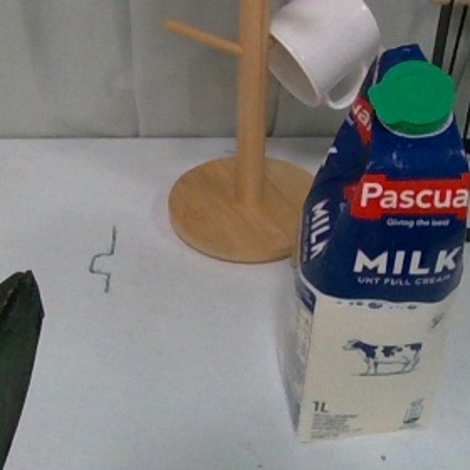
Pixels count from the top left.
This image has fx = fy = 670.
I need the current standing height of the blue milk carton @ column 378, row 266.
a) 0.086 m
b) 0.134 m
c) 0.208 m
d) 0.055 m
c
